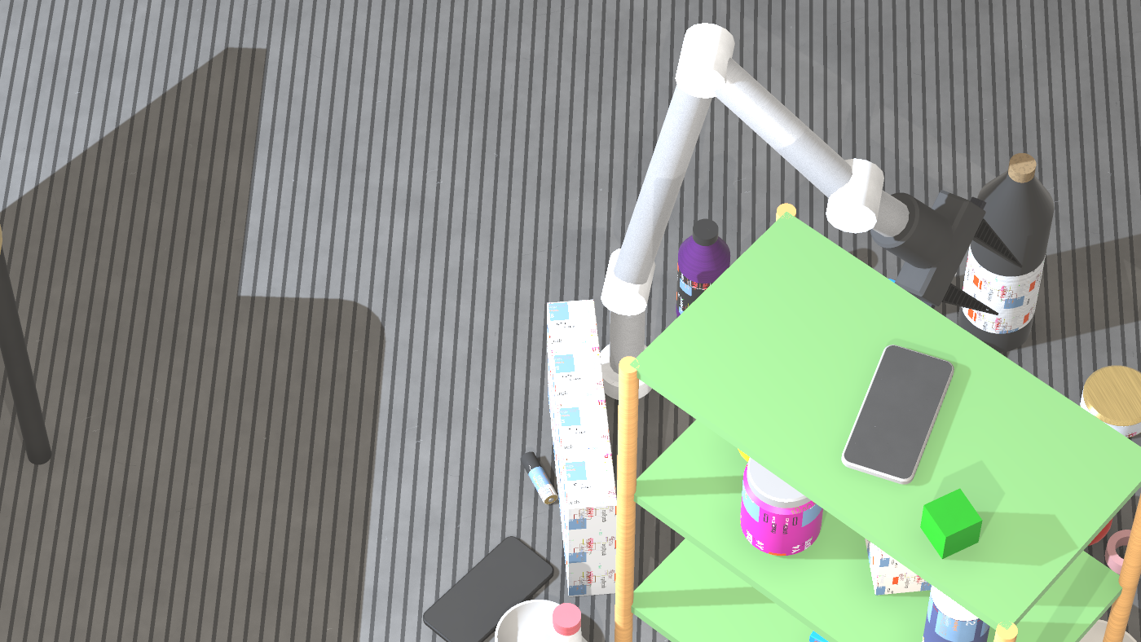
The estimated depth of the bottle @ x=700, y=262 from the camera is 3.91 meters.
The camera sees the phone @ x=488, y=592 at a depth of 3.79 meters.
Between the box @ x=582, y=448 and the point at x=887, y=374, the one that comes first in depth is the point at x=887, y=374.
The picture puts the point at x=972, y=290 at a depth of 3.92 meters.
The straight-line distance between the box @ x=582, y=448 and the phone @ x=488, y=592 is 0.22 meters.
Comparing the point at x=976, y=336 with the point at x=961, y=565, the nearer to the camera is the point at x=961, y=565.
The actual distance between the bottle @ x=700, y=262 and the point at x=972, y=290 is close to 0.32 meters.
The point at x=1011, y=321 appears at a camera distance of 3.94 meters.
